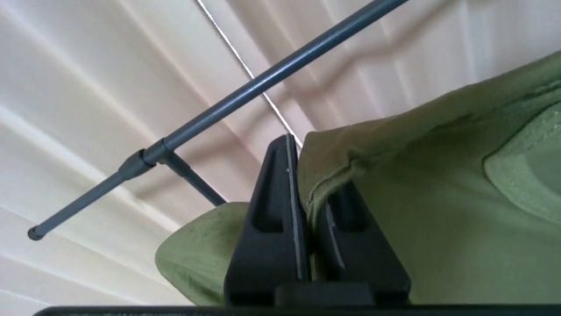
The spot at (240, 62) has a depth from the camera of 54 centimetres.
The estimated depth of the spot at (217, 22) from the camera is 49 centimetres.
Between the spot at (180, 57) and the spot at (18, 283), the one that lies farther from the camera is the spot at (18, 283).
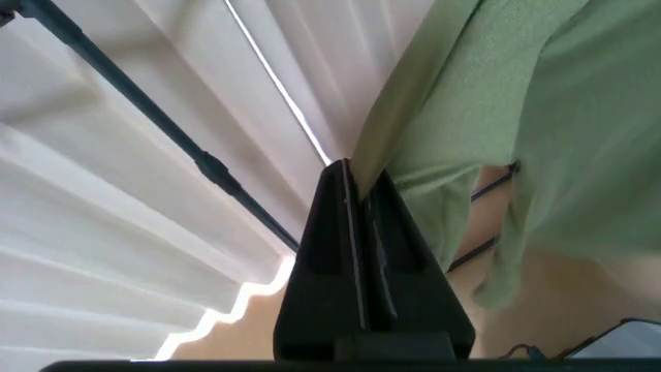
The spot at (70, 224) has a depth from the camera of 76 centimetres.
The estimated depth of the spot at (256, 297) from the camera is 137 centimetres.
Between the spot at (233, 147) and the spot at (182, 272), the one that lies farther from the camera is the spot at (182, 272).
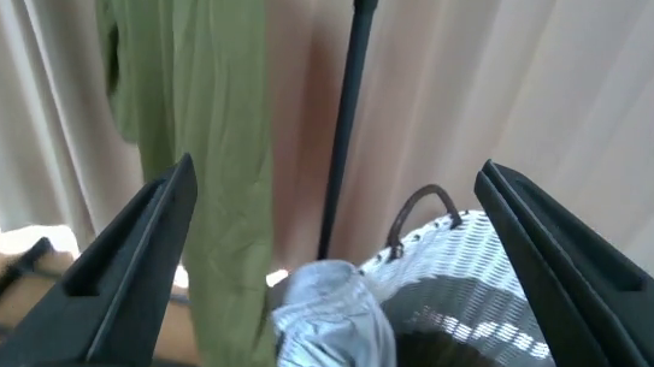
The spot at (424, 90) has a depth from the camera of 64 centimetres.
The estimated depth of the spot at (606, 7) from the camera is 55 centimetres.
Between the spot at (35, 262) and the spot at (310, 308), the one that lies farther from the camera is the spot at (35, 262).
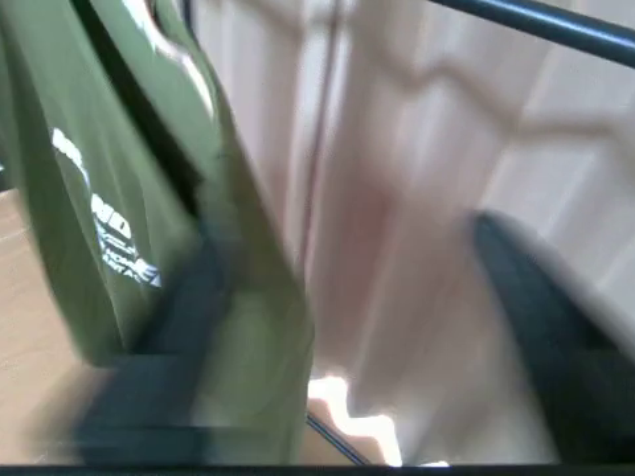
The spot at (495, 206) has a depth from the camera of 63 centimetres.
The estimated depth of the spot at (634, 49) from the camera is 28 centimetres.
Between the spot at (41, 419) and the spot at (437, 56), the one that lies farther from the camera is the spot at (41, 419).
